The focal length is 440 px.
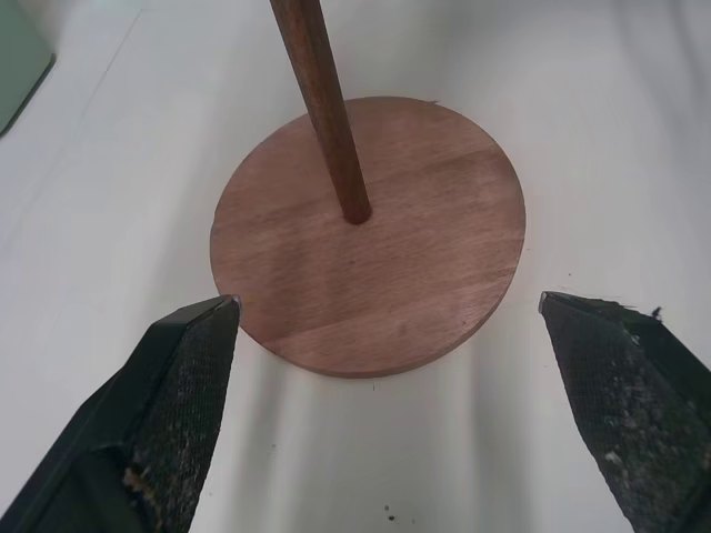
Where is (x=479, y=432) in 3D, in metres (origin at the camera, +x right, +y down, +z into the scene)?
(0.045, 0.060, 0.159)

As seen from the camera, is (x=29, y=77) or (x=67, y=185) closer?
(x=67, y=185)

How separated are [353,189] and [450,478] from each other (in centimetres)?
11.4

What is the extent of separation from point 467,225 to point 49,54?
341mm

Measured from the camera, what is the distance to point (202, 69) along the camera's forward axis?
287 millimetres

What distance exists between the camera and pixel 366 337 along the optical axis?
175 mm

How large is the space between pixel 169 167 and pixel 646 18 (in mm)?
271

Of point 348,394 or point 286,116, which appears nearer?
point 348,394

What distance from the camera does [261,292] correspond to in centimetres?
19.3

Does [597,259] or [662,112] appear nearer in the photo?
[597,259]

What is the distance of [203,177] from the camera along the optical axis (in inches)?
9.58

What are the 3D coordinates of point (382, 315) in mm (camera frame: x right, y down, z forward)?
(11, 19, 177)

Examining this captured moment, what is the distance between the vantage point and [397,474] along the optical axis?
6.24 inches

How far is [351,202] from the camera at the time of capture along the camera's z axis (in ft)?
0.602

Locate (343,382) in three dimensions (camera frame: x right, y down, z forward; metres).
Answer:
(-0.005, 0.046, 0.177)

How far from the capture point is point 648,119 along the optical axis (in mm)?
201

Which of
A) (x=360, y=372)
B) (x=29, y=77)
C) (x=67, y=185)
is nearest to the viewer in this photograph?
(x=360, y=372)

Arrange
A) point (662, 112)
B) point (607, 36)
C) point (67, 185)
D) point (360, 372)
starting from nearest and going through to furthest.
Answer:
point (360, 372) < point (662, 112) < point (607, 36) < point (67, 185)

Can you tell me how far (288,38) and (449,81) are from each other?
0.466 feet

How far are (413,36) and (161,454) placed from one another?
260mm

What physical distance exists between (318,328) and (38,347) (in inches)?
5.87

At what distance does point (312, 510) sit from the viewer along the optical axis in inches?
6.25

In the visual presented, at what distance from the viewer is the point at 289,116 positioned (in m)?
0.249
